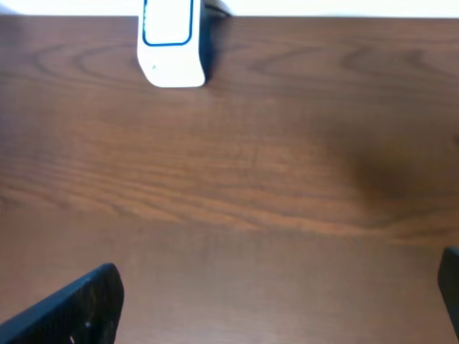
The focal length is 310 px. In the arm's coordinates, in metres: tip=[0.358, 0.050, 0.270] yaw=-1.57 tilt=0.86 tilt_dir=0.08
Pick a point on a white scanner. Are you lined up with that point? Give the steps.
White scanner: at (169, 18)
Spot straight below the gripper: (294, 305)
Offset right in the picture ≈ -0.157 m
Offset up in the picture ≈ 0.354 m
Picture right, in the arm's axes = (cos(yaw), sin(yaw)) = (cos(-1.57), sin(-1.57)) = (0.001, -1.000)
Picture up, in the arm's axes = (-sin(yaw), cos(yaw)) = (1.000, 0.001)
Move = offset right · picture right + offset up · picture up = -0.157 · (0.001, -1.000) + 0.354 · (1.000, 0.001) = (0.354, 0.157) m
Target = tip + move = (0.358, 0.050) + (0.354, 0.157) = (0.712, 0.207) m
Length of the move = √(0.354² + 0.157²) = 0.387 m
Lined up (within 0.02 m)? 0.387 ≥ 0.02, so no
